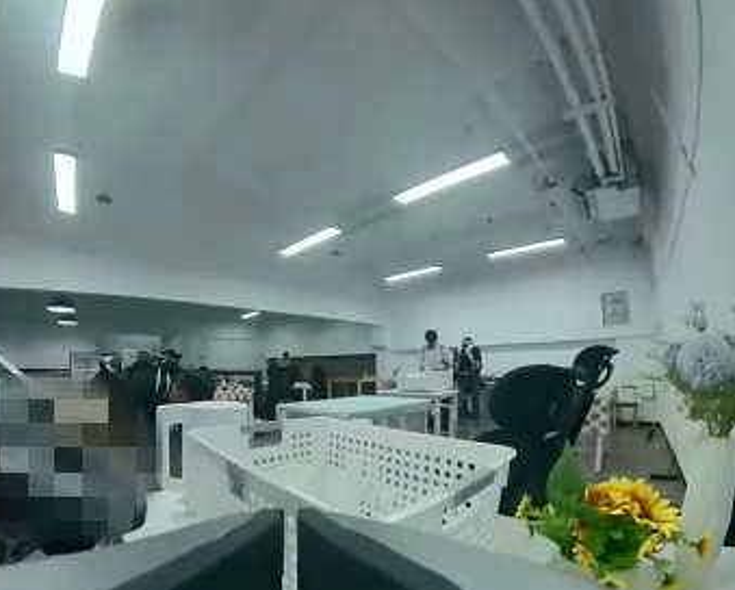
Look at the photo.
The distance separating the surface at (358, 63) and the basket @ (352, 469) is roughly 3.32 m.
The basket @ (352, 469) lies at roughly 0.50 m from the camera.
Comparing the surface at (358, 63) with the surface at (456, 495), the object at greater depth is the surface at (358, 63).
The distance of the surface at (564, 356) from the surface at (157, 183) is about 7.16 m.
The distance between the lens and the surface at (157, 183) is 4.02 m.
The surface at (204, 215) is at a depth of 4.99 m.
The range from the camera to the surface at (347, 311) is 6.99 m.
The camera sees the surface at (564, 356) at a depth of 5.62 m.
